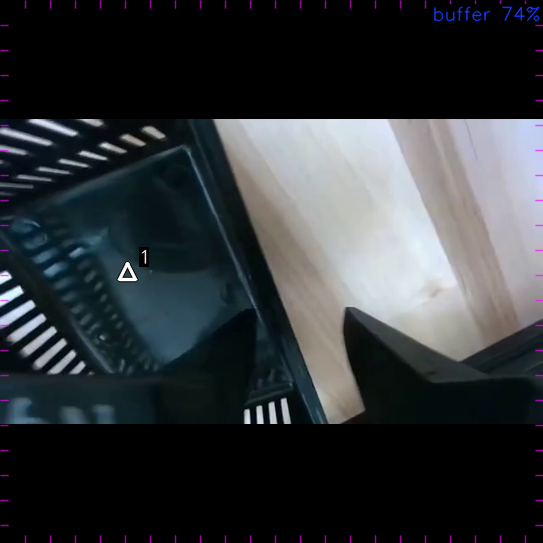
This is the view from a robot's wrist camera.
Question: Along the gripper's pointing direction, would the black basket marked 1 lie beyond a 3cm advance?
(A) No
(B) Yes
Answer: (A)

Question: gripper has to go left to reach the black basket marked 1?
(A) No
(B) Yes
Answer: (B)

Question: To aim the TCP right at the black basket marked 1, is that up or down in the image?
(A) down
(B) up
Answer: (B)

